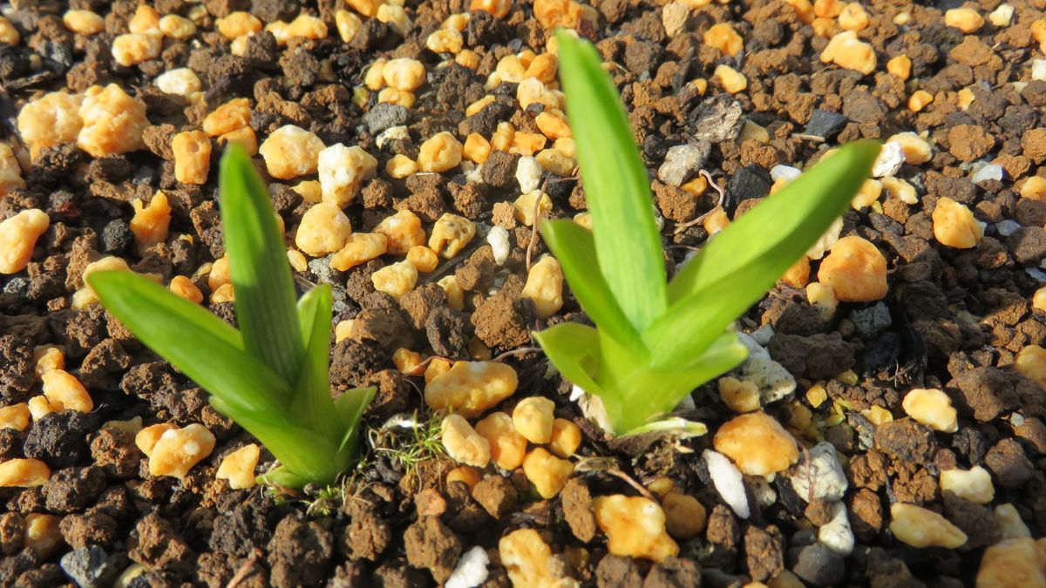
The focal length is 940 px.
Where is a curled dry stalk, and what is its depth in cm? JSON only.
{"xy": [612, 471], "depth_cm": 10.0}
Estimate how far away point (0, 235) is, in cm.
12.4
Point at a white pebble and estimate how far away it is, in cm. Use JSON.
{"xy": [727, 482], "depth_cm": 10.0}
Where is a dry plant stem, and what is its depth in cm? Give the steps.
Pixel: (534, 225)
Edges: (527, 272), (546, 179)
Size in pixels = √((546 − 527)² + (272 − 179)²) = 95 px
True size ≈ 1.3 cm
Distance = focal length × true size ÷ size in pixels = 940 × 1.3 ÷ 95 = 12.9 cm
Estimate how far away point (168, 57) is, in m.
0.152
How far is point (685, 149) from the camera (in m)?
0.132
